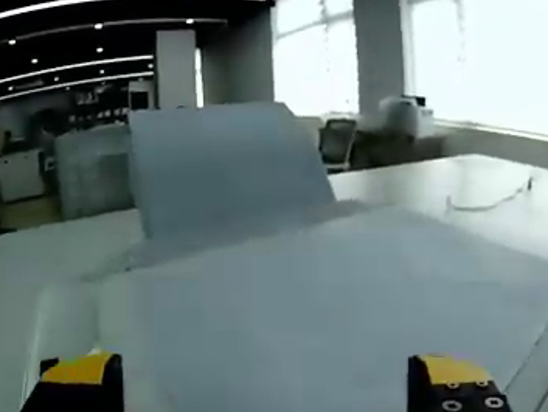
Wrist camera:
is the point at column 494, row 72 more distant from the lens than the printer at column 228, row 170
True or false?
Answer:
True.
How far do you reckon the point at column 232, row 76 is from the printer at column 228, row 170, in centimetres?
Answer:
Approx. 582.4 cm.
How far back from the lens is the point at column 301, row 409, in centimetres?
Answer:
Approx. 11.6 cm.
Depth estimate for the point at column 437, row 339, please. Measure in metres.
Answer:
Approx. 0.149 m.
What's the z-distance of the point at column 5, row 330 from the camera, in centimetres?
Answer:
Approx. 34.1 cm.
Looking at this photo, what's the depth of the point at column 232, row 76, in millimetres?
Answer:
Approx. 5649 mm.
